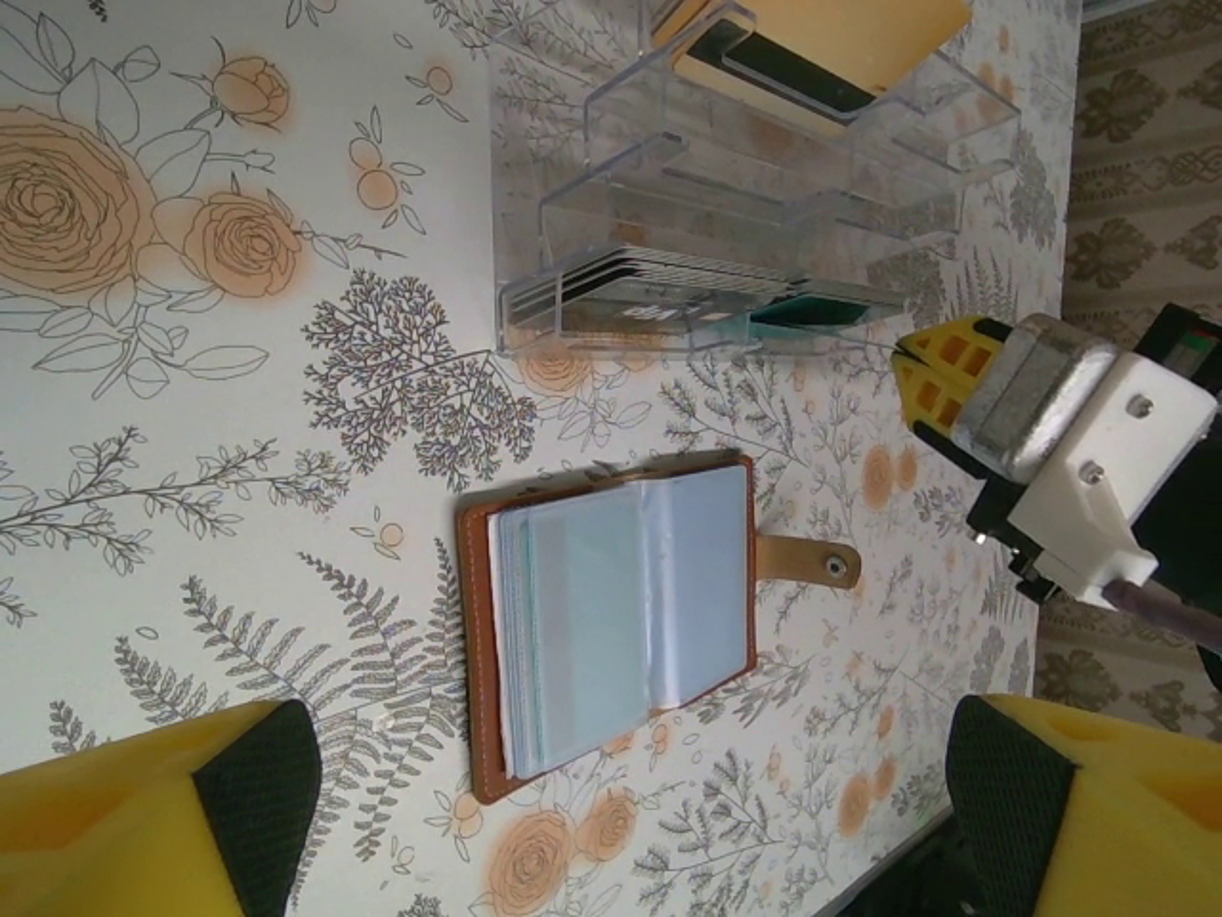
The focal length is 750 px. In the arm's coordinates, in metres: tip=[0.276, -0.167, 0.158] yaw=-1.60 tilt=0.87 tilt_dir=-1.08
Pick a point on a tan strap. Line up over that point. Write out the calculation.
Tan strap: pixel (783, 558)
Going straight down, the gripper lands at: (236, 574)
Error right in the picture ≈ 0.240 m
Error up in the picture ≈ -0.030 m (measured parallel to the ground, though from here the point appears above the landing spot)
Picture right, in the arm's axes = (cos(yaw), sin(yaw)) = (cos(-1.60), sin(-1.60)) = (-0.029, -1.000)
Picture up, in the arm's axes = (-sin(yaw), cos(yaw)) = (1.000, -0.029)
Move = error right × picture right + error up × picture up = 0.240 × (-0.029, -1.000) + (-0.030) × (1.000, -0.029) = (-0.037, -0.239) m
New position = tip + move = (0.276, -0.167) + (-0.037, -0.239) = (0.239, -0.406) m
Distance to move = √((-0.037)² + (-0.239)²) = 0.242 m
Lined up already (within 0.02 m)? 0.242 ≥ 0.02, so no
